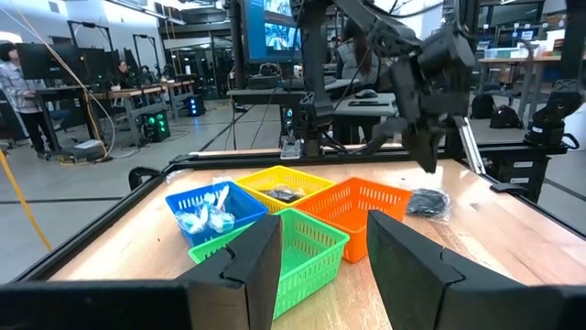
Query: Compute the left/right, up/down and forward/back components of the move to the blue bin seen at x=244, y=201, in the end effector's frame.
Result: Left 9.0cm, then down 14.9cm, then forward 31.7cm.
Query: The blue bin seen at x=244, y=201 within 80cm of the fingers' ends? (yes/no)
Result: Yes.
